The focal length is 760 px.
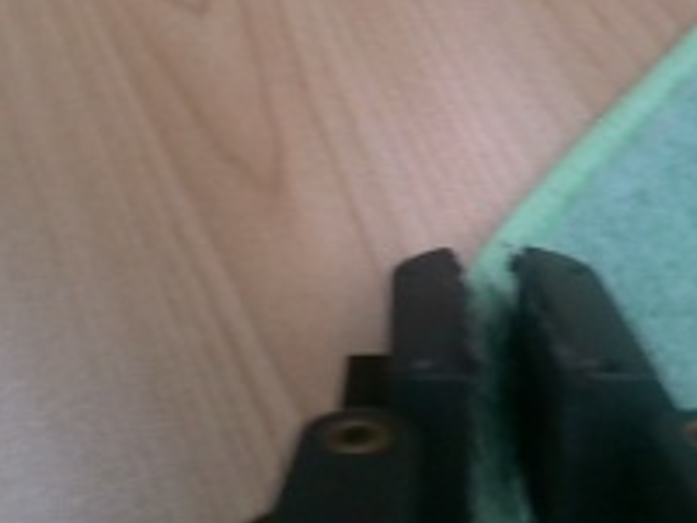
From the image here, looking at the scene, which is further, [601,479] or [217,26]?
[217,26]

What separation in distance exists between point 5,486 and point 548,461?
7.9cm

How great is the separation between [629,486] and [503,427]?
0.020 meters

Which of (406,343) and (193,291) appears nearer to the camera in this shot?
(406,343)

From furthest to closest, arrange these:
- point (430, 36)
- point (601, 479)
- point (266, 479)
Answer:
point (430, 36) > point (266, 479) > point (601, 479)

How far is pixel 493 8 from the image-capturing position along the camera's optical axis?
137 millimetres

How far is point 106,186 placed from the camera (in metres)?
0.130

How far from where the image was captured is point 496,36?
0.134 m

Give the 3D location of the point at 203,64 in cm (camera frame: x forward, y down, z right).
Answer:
(13.8, -3.5, -2.5)

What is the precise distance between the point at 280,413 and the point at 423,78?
6.2 centimetres

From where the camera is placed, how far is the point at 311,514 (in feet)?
0.199

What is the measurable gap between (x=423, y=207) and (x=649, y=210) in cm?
3.6

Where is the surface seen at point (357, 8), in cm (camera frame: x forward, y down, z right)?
(14.0, -4.6, 0.2)

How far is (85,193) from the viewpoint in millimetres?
130

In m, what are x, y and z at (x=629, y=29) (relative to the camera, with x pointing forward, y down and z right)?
(0.132, -0.042, 0.051)

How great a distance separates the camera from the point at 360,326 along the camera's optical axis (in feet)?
0.382

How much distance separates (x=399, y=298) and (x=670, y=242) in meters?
0.050

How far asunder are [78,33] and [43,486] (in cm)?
8.0

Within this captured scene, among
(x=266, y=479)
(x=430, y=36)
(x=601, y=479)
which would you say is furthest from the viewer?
(x=430, y=36)

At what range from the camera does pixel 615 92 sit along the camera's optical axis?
0.128 meters

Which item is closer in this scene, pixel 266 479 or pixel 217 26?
pixel 266 479

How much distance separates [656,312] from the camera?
0.315 ft

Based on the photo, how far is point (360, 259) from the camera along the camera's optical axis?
0.121 metres
